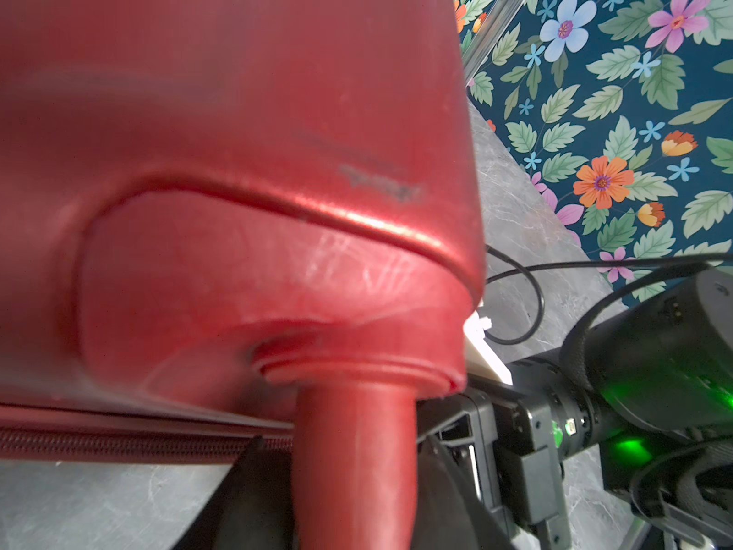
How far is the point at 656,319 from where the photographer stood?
0.495 ft

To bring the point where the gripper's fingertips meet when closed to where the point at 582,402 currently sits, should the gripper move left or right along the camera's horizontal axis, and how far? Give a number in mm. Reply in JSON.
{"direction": "right", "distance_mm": 129}

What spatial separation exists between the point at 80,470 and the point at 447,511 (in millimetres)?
247

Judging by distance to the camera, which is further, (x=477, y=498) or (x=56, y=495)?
(x=56, y=495)

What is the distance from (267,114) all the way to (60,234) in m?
0.038

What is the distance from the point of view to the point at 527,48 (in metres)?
0.625

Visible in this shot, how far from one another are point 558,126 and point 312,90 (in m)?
0.714

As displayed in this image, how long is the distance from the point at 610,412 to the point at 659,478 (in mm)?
44

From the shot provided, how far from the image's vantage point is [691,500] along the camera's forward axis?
176 mm

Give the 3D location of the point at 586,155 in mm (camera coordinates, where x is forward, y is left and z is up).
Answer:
(593, -405, 206)

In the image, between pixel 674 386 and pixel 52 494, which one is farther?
pixel 52 494

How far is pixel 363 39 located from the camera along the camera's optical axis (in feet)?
0.222

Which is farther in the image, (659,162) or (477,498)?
(659,162)

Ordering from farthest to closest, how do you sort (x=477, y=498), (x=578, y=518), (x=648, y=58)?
(x=648, y=58) > (x=578, y=518) > (x=477, y=498)

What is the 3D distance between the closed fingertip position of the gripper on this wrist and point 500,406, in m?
0.087

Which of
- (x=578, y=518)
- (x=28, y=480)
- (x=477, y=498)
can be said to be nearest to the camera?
(x=477, y=498)

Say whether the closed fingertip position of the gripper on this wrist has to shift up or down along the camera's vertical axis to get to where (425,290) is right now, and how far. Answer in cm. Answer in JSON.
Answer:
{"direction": "up", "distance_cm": 4.9}

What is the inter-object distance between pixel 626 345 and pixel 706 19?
580 mm

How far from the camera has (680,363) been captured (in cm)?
14.6

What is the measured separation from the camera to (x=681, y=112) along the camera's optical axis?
19.45 inches

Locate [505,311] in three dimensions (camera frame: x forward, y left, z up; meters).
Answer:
(0.426, -0.187, -0.047)

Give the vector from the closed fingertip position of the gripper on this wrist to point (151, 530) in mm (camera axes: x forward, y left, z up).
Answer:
(93, 133, -103)

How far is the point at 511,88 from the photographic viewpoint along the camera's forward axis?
2.174 feet

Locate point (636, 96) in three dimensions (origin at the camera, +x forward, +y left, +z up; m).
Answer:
(0.526, -0.435, 0.270)

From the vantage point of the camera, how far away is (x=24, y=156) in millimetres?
44

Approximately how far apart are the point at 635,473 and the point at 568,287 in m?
0.376

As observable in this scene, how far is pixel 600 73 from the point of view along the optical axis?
0.553 metres
